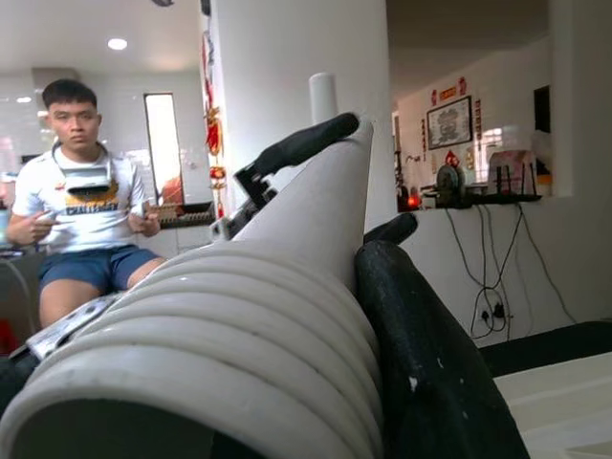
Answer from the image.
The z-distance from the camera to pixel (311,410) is 5.0 centimeters.
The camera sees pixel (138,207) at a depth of 139.2 centimeters.
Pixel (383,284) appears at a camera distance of 7.2 centimeters.
